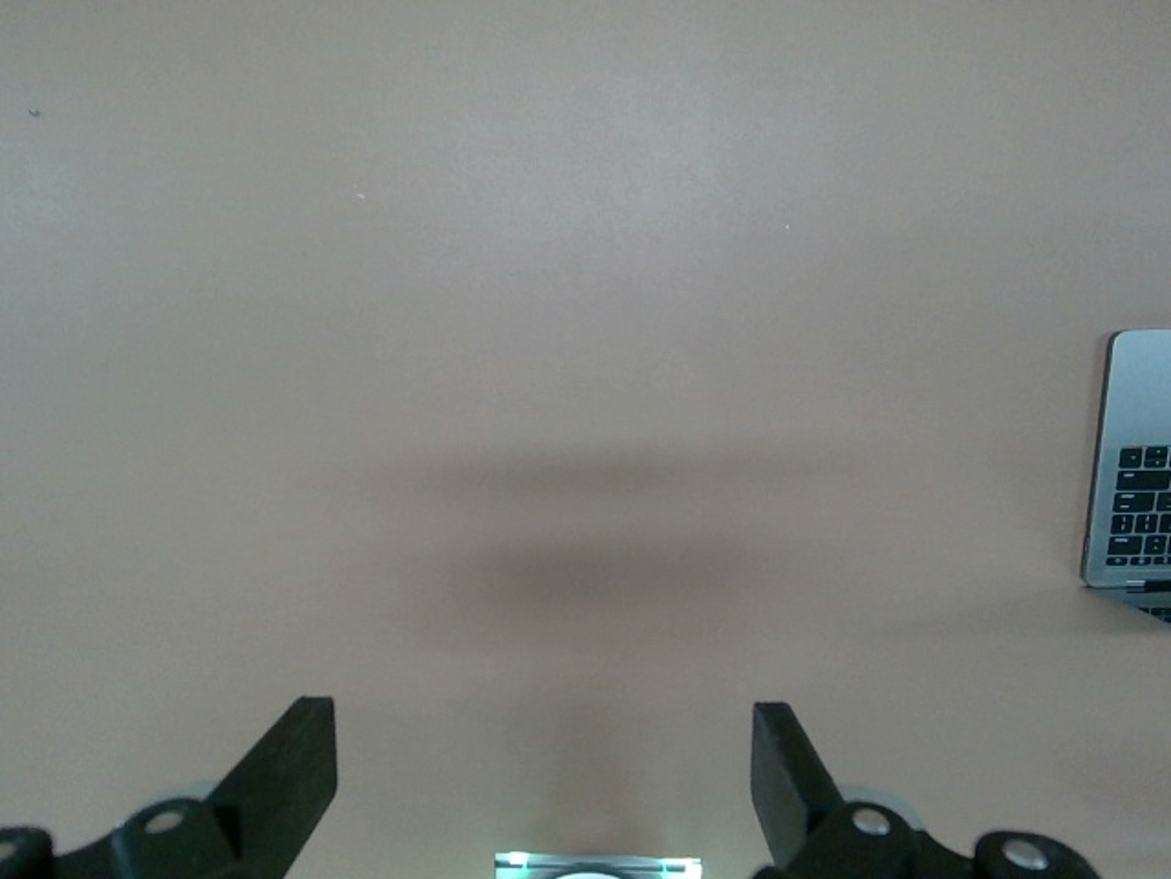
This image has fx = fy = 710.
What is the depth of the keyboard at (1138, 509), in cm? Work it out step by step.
Real size ≈ 10.2 cm
Endpoints: (1138, 445), (1138, 566)
Size in the image = 566 - 445 = 121 px
Distance = focal length · real size / size in the image = 710 · 10.2 / 121 = 59.9 cm
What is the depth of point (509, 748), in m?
0.638
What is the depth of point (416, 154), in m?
0.535
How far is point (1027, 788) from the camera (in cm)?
62.6
